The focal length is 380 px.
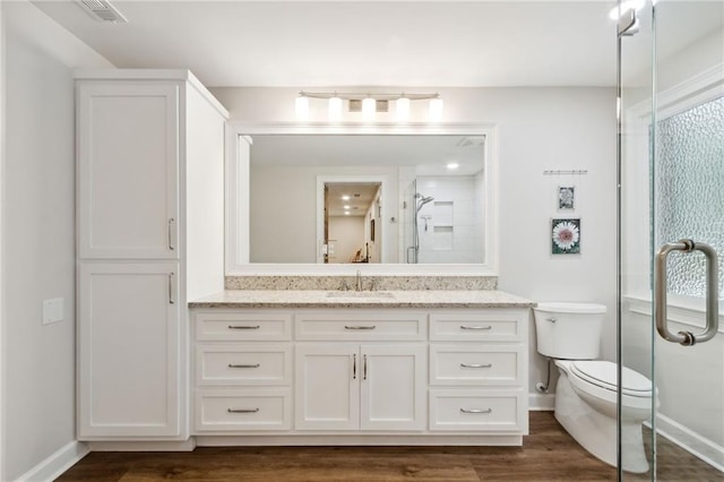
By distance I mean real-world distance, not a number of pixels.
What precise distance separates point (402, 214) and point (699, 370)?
72.8 inches

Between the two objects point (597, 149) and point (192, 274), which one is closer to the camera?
point (192, 274)

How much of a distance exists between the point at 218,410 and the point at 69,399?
30.4 inches

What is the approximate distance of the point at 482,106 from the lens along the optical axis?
2.74 m

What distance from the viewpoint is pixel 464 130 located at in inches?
108

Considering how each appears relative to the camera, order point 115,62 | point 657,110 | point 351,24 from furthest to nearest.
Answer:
1. point 115,62
2. point 351,24
3. point 657,110

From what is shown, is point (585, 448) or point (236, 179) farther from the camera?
point (236, 179)

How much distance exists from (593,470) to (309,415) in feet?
5.13

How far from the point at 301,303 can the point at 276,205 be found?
94 centimetres

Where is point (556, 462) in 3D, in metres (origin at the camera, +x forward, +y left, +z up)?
(2.10, -1.07, -1.22)

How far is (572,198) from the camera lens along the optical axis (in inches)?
108

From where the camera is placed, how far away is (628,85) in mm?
1293

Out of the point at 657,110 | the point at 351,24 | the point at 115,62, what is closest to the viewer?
the point at 657,110

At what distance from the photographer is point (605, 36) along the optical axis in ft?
6.92

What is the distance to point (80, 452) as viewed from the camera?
210 centimetres

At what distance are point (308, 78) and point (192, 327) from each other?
1.76 meters

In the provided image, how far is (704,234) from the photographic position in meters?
1.19

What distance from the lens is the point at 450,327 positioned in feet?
7.18

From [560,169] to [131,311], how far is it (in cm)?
292

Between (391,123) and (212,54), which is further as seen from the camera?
(391,123)

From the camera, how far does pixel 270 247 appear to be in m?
2.78

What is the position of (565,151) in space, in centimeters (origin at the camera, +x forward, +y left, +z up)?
(275, -147, 65)

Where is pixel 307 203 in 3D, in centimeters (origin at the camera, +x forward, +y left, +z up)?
(279, 40, 28)
